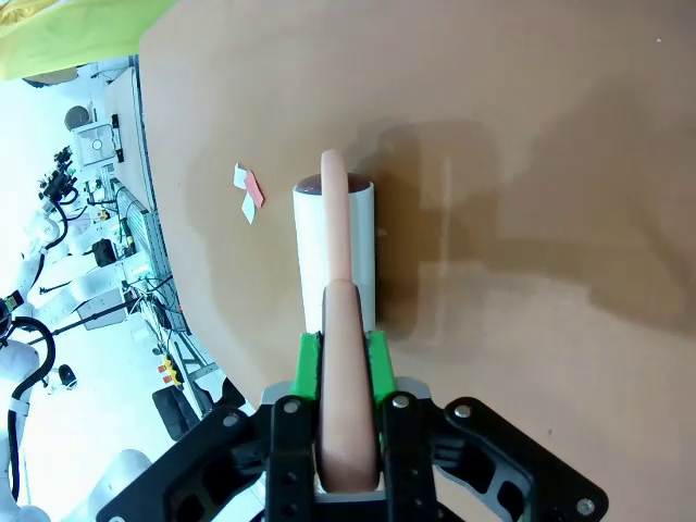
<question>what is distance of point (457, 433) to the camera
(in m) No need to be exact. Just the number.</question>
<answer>0.10</answer>
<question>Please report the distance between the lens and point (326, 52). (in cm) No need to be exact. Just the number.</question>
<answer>22</answer>
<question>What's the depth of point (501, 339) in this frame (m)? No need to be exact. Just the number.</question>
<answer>0.18</answer>
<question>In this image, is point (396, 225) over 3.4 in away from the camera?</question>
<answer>yes</answer>
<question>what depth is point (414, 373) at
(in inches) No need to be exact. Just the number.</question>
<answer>9</answer>
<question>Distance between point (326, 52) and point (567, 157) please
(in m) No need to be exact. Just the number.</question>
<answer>0.16</answer>
